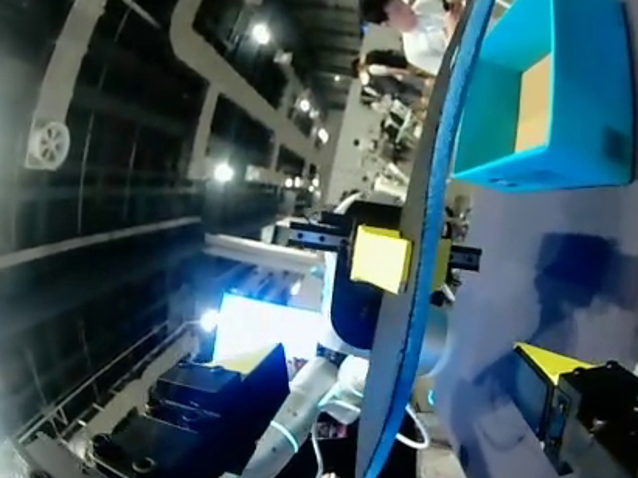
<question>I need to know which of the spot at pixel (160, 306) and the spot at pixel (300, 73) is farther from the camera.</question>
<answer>The spot at pixel (300, 73)</answer>
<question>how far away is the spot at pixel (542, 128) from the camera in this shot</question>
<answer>481 mm</answer>
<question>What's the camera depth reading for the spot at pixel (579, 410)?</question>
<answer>52 mm</answer>
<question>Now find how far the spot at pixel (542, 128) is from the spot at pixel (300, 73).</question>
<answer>7821 mm</answer>
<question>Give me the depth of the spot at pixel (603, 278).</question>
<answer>294 mm</answer>
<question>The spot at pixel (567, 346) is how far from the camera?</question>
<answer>342 mm</answer>
